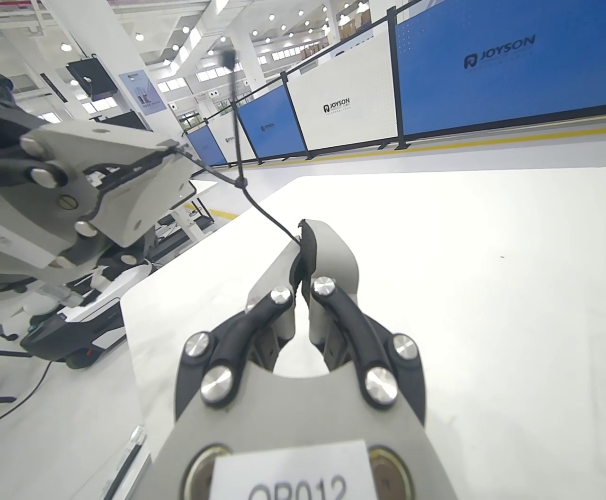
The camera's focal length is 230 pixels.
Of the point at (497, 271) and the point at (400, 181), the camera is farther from the point at (400, 181).
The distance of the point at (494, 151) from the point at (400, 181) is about 1.796 metres.
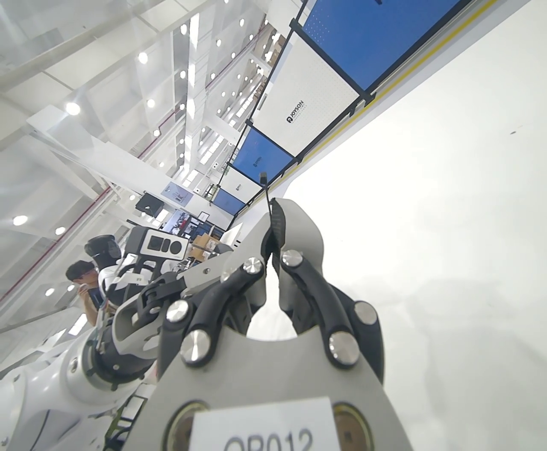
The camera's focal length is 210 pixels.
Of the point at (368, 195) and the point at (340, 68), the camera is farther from the point at (340, 68).
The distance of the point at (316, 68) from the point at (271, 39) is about 7.119 metres.
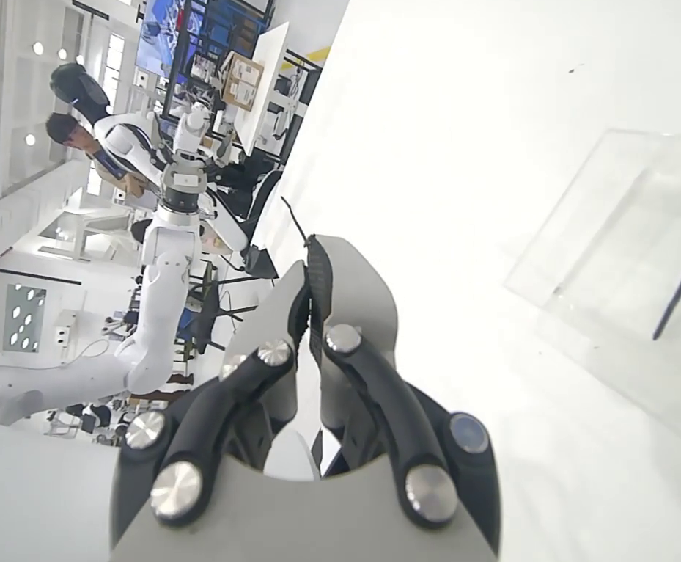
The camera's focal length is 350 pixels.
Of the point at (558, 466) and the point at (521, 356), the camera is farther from the point at (521, 356).
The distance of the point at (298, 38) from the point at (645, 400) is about 3.960 metres.
